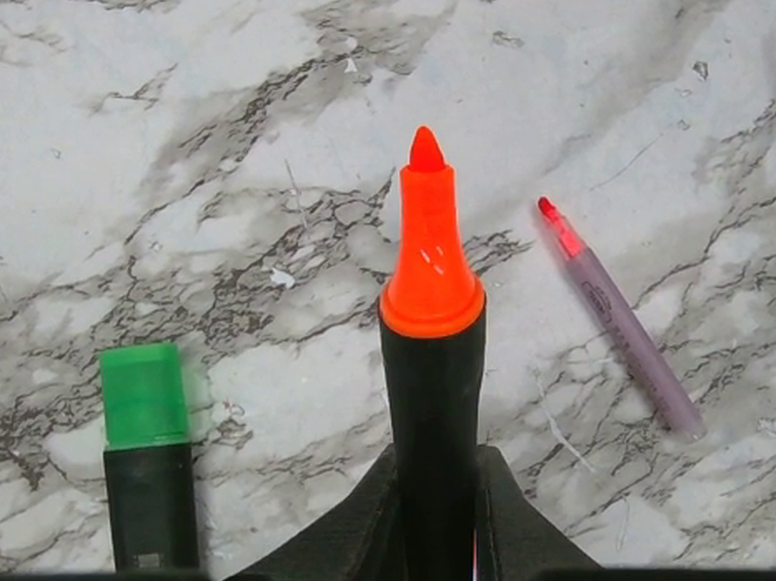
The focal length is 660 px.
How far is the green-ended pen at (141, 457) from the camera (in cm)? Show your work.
Physical size ~ 2.7 cm
Endpoints: (104, 460), (190, 454)
Size in the image = sqrt((190 - 104)**2 + (460 - 454)**2) = 86 px
Depth = focal length * physical size / size in the image = 660 * 2.7 / 86 = 20.7 cm
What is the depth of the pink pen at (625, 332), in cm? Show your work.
Physical size ~ 10.5 cm
Endpoints: (539, 201), (696, 439)
Size in the image = sqrt((696 - 539)**2 + (439 - 201)**2) = 285 px
Depth = focal length * physical size / size in the image = 660 * 10.5 / 285 = 24.3 cm
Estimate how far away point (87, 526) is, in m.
0.225
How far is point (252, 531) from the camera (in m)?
0.229
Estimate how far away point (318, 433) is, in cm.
23.5
